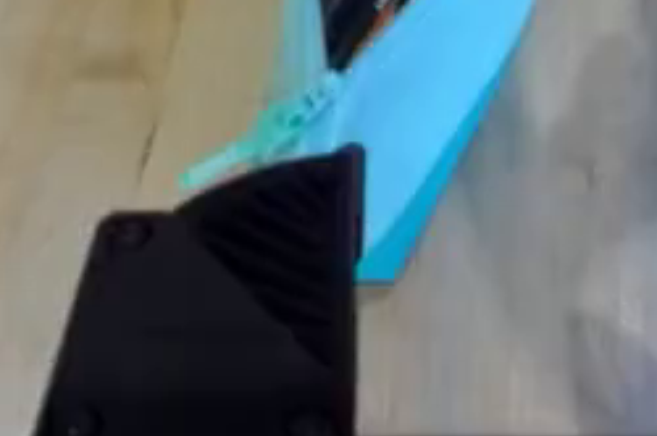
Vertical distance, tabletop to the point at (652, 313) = 0 centimeters
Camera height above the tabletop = 42 centimeters
